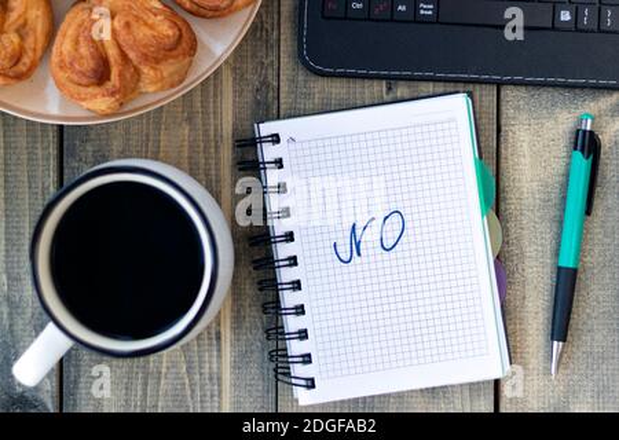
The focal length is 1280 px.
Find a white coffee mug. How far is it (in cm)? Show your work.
Location: (92, 338)
Endpoints: (13, 371), (208, 195)
Apparent size = sqrt((208 - 13)^2 + (371 - 195)^2) = 263 px
Actual size ≈ 12.4 cm
Distance from the camera = focal length * actual size / apparent size = 1280 * 12.4 / 263 = 60.3 cm
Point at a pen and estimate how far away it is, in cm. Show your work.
Location: (572, 230)
Endpoints: (553, 376), (589, 114)
Apparent size = sqrt((589 - 553)^2 + (376 - 114)^2) = 264 px
Actual size ≈ 13.7 cm
Distance from the camera = focal length * actual size / apparent size = 1280 * 13.7 / 264 = 66.4 cm
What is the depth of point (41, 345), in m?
0.60
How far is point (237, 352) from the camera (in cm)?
67.6
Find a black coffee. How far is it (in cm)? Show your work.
Location: (127, 260)
Endpoints: (99, 187), (154, 334)
Apparent size = sqrt((154 - 99)^2 + (334 - 187)^2) = 157 px
Actual size ≈ 7.6 cm
Distance from the camera = focal length * actual size / apparent size = 1280 * 7.6 / 157 = 62.0 cm
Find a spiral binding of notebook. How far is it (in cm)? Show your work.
Location: (277, 263)
Endpoints: (260, 136), (293, 384)
Apparent size = sqrt((293 - 260)^2 + (384 - 136)^2) = 250 px
Actual size ≈ 13.0 cm
Distance from the camera = focal length * actual size / apparent size = 1280 * 13.0 / 250 = 66.6 cm
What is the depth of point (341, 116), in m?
0.67
